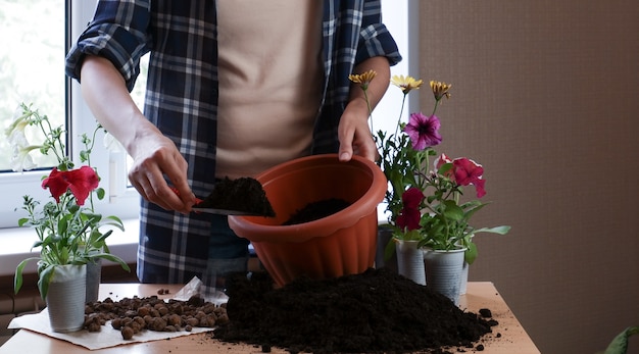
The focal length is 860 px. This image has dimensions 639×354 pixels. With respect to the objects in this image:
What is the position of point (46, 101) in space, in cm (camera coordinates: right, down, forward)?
(-77, -21, 243)

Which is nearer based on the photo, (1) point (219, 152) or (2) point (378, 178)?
(2) point (378, 178)

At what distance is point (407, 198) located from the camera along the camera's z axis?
135 cm

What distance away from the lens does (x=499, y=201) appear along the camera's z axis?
99.3 inches

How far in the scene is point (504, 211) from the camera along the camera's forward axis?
2527mm

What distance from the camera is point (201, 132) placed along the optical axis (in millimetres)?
1502

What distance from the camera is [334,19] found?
155 cm

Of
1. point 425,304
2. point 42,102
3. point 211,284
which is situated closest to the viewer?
point 425,304

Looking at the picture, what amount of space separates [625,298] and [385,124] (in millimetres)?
979

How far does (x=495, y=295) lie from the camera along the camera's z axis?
141cm

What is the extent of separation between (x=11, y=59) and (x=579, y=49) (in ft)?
5.40

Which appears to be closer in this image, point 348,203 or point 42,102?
point 348,203

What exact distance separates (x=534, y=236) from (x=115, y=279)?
4.01 feet

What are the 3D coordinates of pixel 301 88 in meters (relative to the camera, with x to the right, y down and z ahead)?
(-0.03, -0.16, 1.55)

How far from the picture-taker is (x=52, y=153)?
8.03ft

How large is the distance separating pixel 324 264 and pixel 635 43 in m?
1.82

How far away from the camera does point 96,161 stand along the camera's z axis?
2451mm

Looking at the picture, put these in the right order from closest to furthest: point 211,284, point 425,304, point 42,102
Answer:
point 425,304
point 211,284
point 42,102

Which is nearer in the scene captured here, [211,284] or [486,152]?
[211,284]

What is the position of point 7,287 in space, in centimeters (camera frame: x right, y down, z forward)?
(-76, 27, 209)

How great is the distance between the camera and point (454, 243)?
1.40m

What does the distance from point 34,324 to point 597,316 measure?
77.1 inches

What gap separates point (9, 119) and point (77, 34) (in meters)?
0.30
